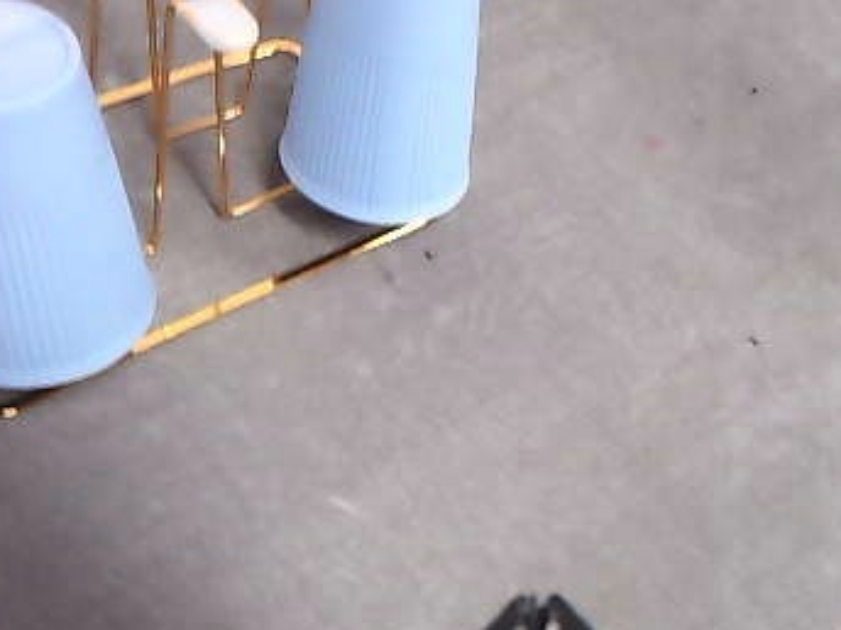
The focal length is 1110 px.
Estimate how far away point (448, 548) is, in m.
0.448
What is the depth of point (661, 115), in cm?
62.2
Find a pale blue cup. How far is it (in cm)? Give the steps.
Location: (375, 145)
Endpoints: (304, 52), (474, 65)
Size in the image = sqrt((474 - 304)^2 + (65 - 52)^2) = 170 px
Physical size ≈ 6.7 cm
Distance = focal length * physical size / size in the image = 1110 * 6.7 / 170 = 43.7 cm
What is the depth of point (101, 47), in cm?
53.7
